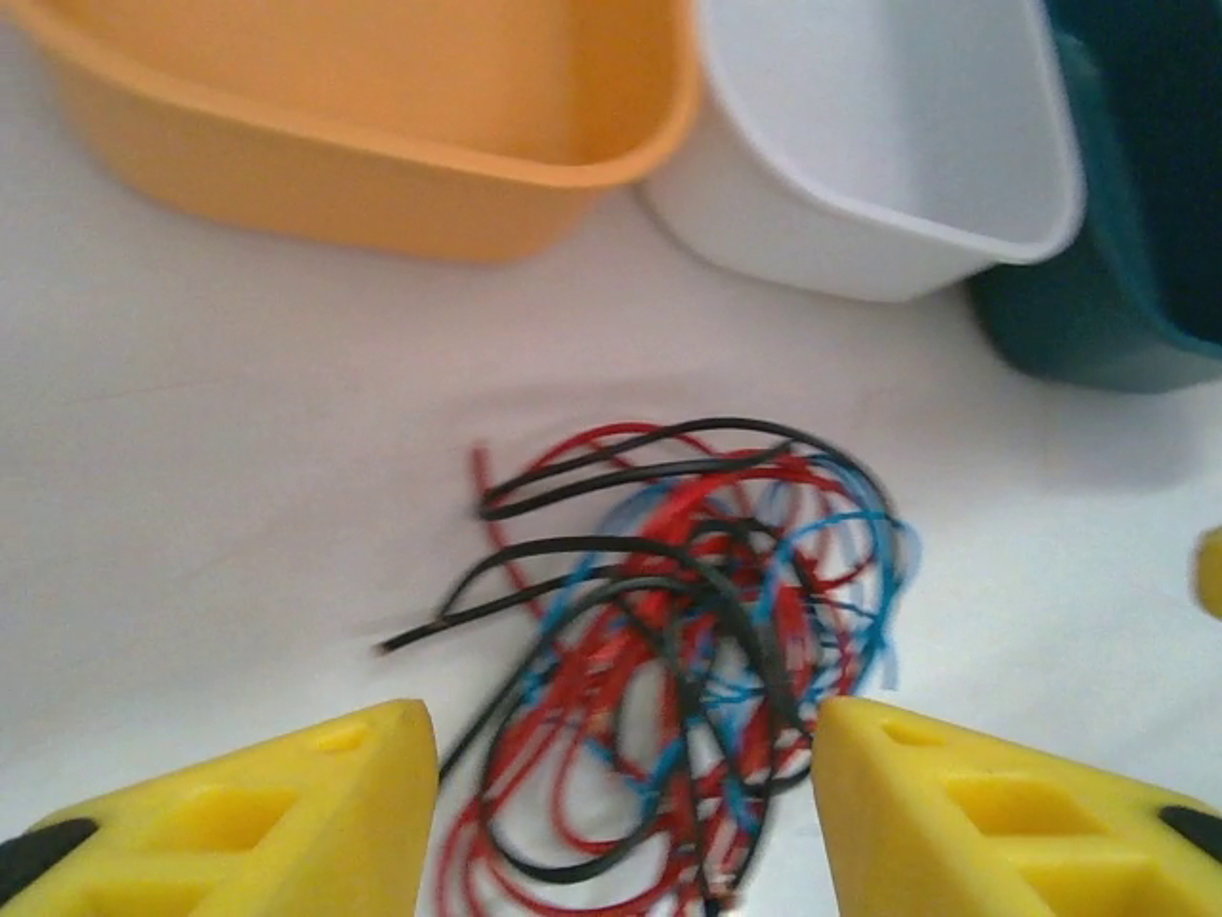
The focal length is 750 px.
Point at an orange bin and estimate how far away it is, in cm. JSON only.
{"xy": [443, 128], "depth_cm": 23.4}
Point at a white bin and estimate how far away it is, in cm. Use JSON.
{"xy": [881, 151], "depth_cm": 32.8}
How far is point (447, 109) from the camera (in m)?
0.24
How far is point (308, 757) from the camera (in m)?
0.07
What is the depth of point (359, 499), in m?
0.20
